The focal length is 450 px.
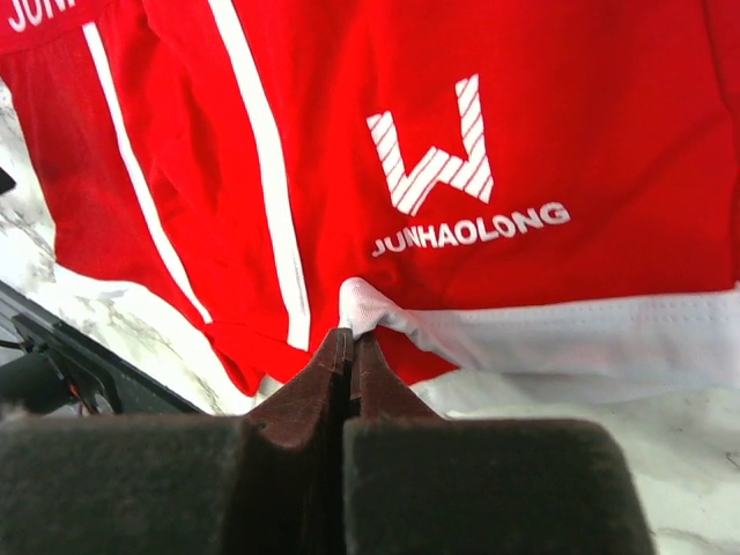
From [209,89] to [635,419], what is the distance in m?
0.174

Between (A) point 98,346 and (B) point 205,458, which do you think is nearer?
(B) point 205,458

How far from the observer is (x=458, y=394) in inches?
6.23

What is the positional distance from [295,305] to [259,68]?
8.5 centimetres

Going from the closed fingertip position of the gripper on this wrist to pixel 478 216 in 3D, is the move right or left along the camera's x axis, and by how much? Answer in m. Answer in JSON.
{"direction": "right", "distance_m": 0.033}

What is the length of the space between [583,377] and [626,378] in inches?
0.44

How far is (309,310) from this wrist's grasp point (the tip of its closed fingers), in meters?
0.032

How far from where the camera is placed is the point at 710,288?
0.326 ft

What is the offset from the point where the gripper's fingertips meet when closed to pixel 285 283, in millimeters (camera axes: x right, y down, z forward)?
(-28, -18, 27)

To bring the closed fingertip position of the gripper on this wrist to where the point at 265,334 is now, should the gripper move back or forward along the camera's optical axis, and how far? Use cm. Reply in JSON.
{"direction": "forward", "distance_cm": 5.0}

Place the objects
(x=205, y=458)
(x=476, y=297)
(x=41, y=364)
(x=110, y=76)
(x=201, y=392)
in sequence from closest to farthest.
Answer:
(x=205, y=458), (x=476, y=297), (x=110, y=76), (x=201, y=392), (x=41, y=364)

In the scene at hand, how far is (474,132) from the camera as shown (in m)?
0.110

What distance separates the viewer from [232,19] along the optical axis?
0.462 feet

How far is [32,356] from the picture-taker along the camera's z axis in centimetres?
43.1

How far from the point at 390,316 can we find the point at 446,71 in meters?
0.070

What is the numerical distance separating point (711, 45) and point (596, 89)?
20 millimetres

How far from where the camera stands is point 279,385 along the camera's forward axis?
0.737 ft

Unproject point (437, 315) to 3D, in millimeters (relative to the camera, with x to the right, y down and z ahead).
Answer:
(20, 11, 141)

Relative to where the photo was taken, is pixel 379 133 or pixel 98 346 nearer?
pixel 379 133

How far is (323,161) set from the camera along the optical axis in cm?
14.2

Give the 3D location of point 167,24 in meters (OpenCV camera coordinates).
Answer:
(-0.074, -0.091, 0.160)

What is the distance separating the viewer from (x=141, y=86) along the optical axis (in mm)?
188

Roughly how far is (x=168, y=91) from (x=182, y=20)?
0.033 m

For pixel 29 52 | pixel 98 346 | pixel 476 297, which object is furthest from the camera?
pixel 98 346

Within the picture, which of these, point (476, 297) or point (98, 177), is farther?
point (98, 177)

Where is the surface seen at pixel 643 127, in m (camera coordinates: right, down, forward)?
(0.056, -0.032, 0.093)

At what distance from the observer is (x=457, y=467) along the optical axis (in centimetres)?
3.1
